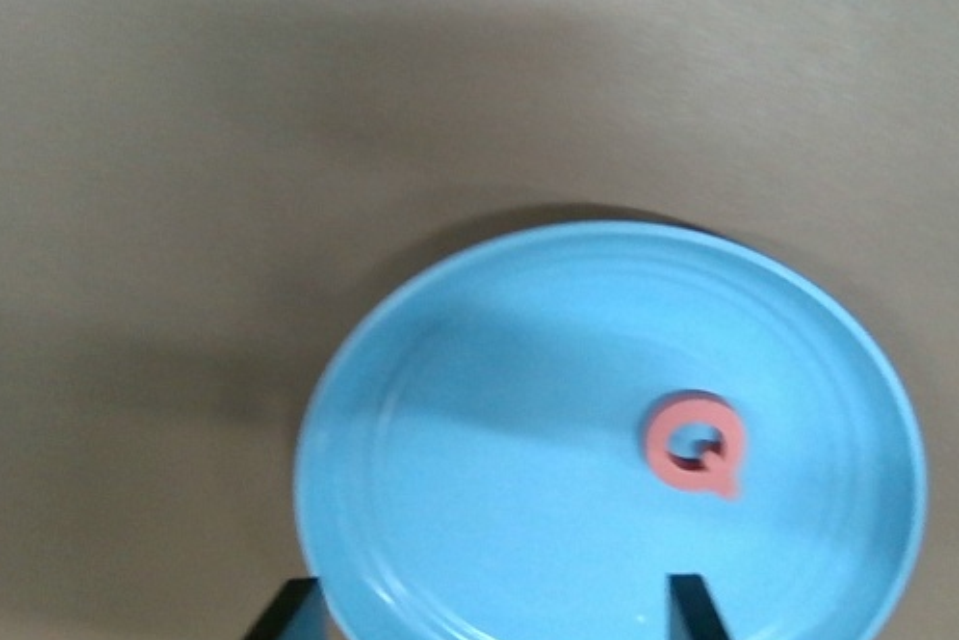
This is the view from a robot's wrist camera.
- Where in the image can you see the light-blue plate? (Use 'unknown' if it's out of view.)
- x=503, y=480
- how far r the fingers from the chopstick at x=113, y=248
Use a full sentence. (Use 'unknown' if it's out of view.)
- unknown
